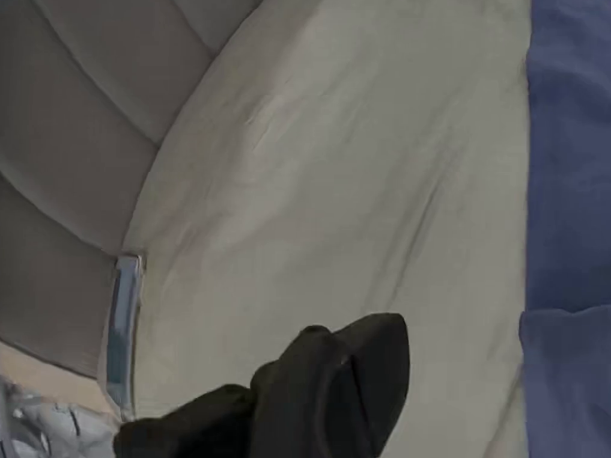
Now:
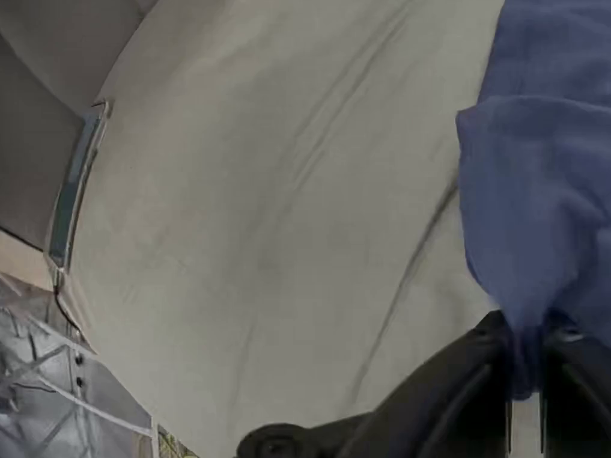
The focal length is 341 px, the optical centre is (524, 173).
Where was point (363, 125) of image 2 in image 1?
[416, 327]
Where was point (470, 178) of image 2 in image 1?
[526, 375]
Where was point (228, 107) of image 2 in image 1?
[272, 293]
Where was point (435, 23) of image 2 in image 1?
[464, 203]
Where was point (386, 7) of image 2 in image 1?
[409, 182]
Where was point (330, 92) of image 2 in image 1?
[374, 289]
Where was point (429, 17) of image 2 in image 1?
[456, 195]
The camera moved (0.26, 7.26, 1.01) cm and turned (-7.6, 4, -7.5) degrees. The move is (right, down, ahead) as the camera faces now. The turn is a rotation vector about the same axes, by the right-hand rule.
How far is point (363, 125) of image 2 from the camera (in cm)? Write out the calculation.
Match in image 1: (416, 327)
Lens distortion: too large to triangulate
Depth by eye ≈ 15.3 cm
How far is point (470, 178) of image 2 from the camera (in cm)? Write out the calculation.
Match in image 1: (526, 375)
Lens distortion: too large to triangulate
Depth by eye ≈ 14.5 cm
